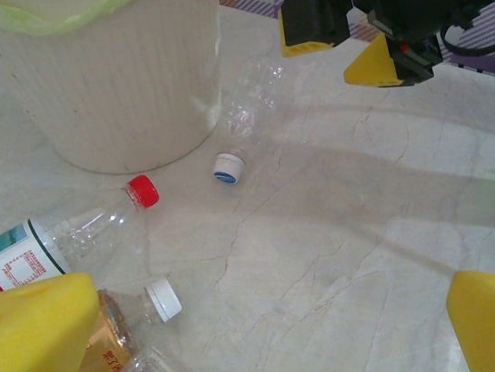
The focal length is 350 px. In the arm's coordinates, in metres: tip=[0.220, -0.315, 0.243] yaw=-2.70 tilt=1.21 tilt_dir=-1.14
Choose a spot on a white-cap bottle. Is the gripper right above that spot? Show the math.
White-cap bottle: pixel (154, 305)
Spot straight below the gripper: below the picture
Error right in the picture ≈ -0.085 m
Error up in the picture ≈ 0.062 m
Picture right, in the arm's axes = (cos(yaw), sin(yaw)) = (cos(-2.70), sin(-2.70)) = (-0.904, -0.427)
Picture up, in the arm's axes = (-sin(yaw), cos(yaw)) = (0.427, -0.904)
Move = error right × picture right + error up × picture up = -0.085 × (-0.904, -0.427) + 0.062 × (0.427, -0.904) = (0.103, -0.020) m
Target = tip + move = (0.220, -0.315) + (0.103, -0.020) = (0.323, -0.335) m
Length of the move = √(0.103² + (-0.020)²) = 0.105 m
Lined up (within 0.02 m)? 0.105 ≥ 0.02, so no
